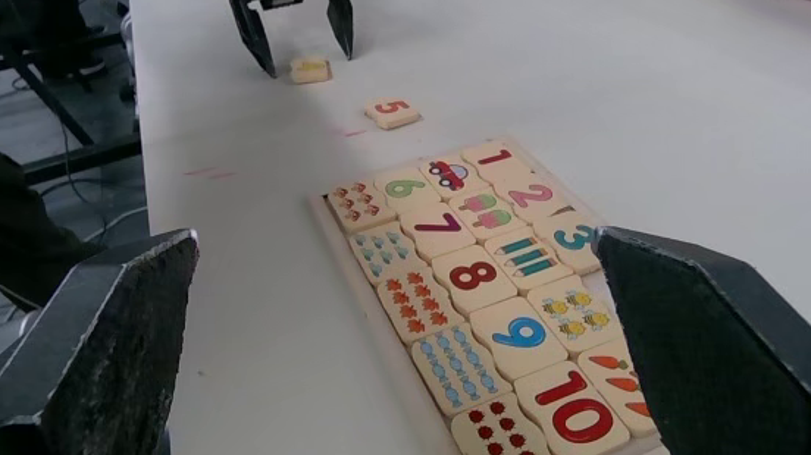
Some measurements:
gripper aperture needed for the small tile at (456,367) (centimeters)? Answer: 2.8 centimeters
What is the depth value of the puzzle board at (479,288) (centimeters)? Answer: 25.3 centimeters
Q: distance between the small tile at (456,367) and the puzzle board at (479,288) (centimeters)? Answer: 4.4 centimeters
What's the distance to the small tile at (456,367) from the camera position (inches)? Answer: 8.8 inches
